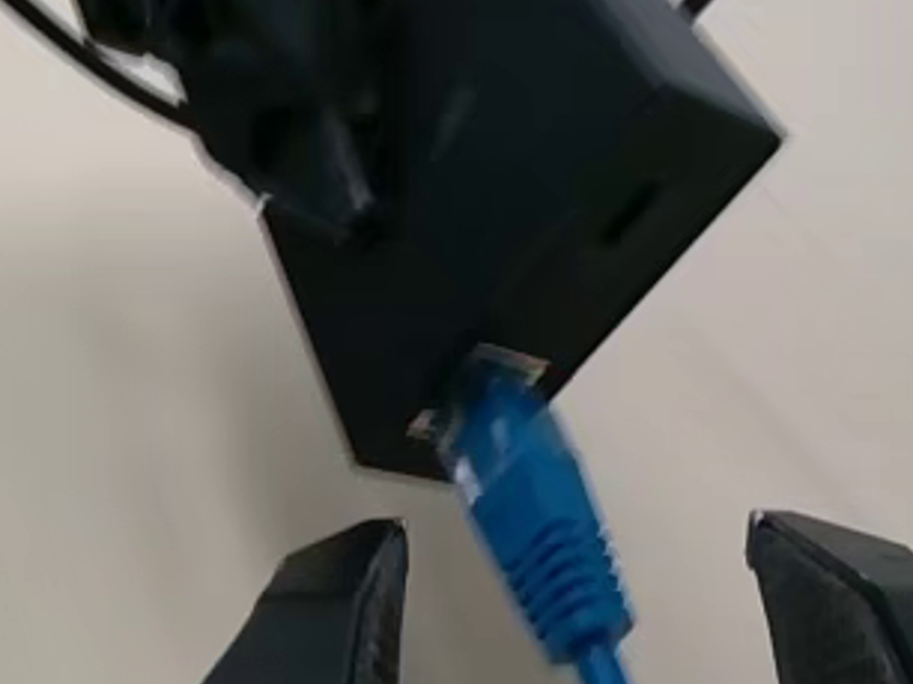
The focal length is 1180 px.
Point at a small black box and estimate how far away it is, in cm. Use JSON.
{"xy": [568, 132], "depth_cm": 12.7}
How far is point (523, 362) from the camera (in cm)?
14.2
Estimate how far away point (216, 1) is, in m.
0.15
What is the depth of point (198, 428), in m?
0.31
